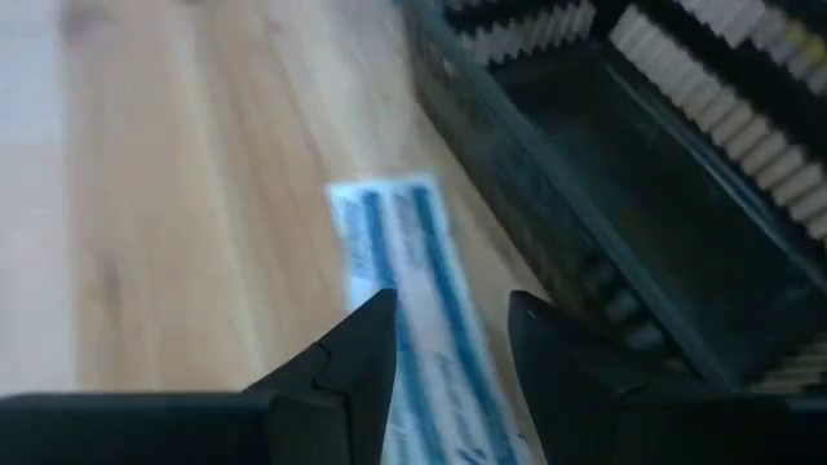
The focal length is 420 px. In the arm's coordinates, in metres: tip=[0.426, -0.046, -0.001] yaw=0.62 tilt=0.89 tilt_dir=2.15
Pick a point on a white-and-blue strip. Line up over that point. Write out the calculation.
White-and-blue strip: at (402, 270)
Where the gripper would land: (451, 318)
Offset right in the image ~ -0.014 m
Offset up in the image ~ 0.013 m
Image right, in the arm's axes = (cos(yaw), sin(yaw)) = (cos(0.62), sin(0.62)) = (0.814, 0.581)
Image up, in the arm's axes = (-sin(yaw), cos(yaw)) = (-0.581, 0.814)
Move = offset right * image right + offset up * image up = -0.014 * (0.814, 0.581) + 0.013 * (-0.581, 0.814) = (-0.019, 0.002) m
Target = tip + move = (0.426, -0.046) + (-0.019, 0.002) = (0.407, -0.044) m
Length of the move = sqrt((-0.019)**2 + 0.002**2) = 0.019 m
Lined up already (within 0.02 m)? 0.019 < 0.02, so yes
